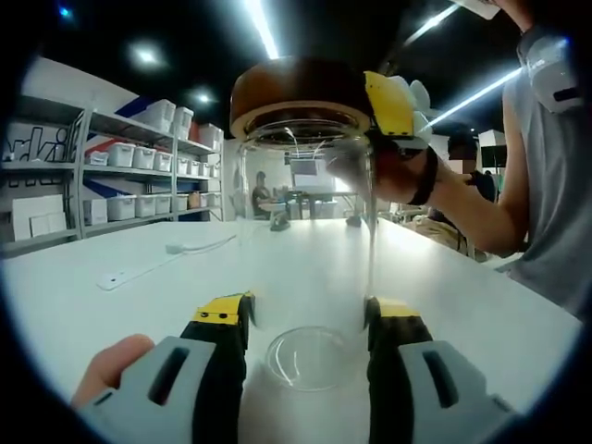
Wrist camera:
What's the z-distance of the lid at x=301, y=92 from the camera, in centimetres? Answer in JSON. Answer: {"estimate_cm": 7.0}
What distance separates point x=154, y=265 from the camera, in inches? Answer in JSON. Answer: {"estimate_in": 11.4}
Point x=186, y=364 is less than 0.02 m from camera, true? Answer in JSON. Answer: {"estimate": false}
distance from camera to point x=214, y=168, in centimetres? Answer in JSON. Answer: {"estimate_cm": 322.3}
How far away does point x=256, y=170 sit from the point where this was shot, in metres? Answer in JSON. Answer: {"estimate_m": 0.088}
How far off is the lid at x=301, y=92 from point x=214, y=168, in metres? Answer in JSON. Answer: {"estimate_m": 3.628}
